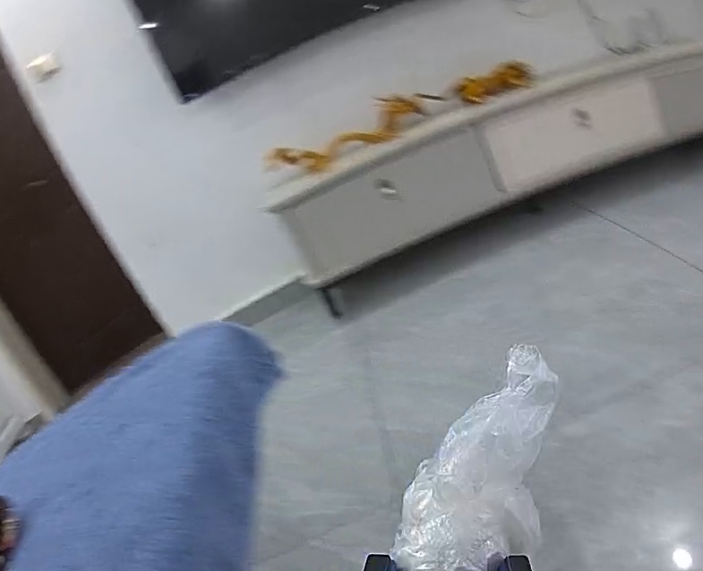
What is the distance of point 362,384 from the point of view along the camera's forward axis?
128.5 cm

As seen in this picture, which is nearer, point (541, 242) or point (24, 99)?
point (541, 242)

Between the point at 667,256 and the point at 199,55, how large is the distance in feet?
4.83

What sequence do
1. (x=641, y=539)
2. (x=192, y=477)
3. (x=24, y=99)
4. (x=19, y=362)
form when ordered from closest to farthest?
(x=192, y=477) < (x=641, y=539) < (x=24, y=99) < (x=19, y=362)

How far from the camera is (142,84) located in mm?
1713

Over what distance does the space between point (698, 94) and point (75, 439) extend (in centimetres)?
192.7

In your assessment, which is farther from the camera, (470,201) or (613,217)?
(470,201)

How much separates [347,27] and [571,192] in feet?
3.11

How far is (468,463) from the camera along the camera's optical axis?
12.1 centimetres

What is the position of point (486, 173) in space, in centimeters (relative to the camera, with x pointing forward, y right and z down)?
(160.9, 38.8, -34.8)

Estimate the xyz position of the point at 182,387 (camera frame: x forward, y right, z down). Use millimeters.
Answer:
(478, -154, 84)

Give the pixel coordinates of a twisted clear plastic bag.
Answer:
(480, 500)

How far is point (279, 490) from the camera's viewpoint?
1081 millimetres

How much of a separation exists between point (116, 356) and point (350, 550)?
224.2 cm

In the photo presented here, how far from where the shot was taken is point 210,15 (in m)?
1.58

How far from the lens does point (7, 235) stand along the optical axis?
2446 mm

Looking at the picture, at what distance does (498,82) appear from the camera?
1.66 metres

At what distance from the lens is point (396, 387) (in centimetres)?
120.6
